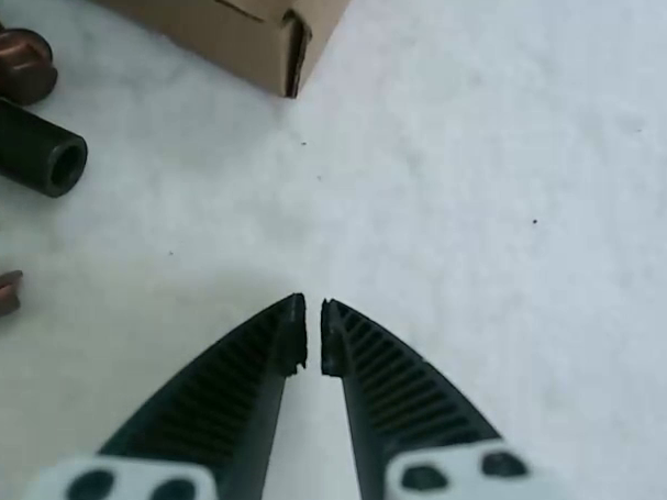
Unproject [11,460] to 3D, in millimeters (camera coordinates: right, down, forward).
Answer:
(-89, 58, 138)

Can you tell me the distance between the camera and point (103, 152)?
154 millimetres

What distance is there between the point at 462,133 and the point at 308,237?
63 mm

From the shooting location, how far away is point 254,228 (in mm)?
154

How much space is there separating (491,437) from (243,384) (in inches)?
1.95

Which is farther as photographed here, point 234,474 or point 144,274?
point 144,274

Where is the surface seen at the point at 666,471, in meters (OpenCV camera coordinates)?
(0.106, 0.071, 0.155)

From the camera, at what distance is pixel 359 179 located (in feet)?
0.524

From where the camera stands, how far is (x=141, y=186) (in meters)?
0.153

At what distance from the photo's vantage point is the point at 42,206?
0.491ft

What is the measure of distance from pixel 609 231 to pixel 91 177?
0.538 ft

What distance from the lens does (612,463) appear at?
153mm

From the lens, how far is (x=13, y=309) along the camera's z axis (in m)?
0.135

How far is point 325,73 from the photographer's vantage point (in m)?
0.164

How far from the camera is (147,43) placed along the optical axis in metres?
0.160

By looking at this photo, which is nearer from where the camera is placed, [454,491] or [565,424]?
[454,491]

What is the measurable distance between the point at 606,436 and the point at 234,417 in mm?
124

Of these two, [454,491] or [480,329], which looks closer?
[454,491]

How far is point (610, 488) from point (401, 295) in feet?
0.291

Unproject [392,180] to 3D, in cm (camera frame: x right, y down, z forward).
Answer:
(1.9, -2.3, 16.1)

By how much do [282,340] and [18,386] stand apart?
8.2 centimetres
